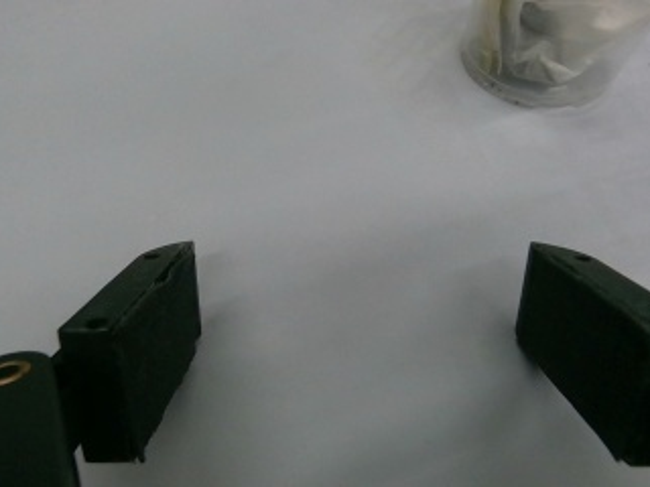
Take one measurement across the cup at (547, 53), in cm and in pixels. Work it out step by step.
True span ~ 5.4 cm
Opposite edges: (462, 53), (628, 53)
Span in the image = 628 - 462 = 166 px
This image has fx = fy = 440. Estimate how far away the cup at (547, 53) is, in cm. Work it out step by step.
Depth = focal length * true span / span in the image = 440 * 5.4 / 166 = 14.3 cm
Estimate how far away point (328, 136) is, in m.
0.14
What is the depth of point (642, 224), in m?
0.12
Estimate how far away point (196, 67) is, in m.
0.16
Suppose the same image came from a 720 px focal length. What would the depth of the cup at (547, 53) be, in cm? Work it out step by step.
Depth = focal length * true span / span in the image = 720 * 5.4 / 166 = 23.4 cm
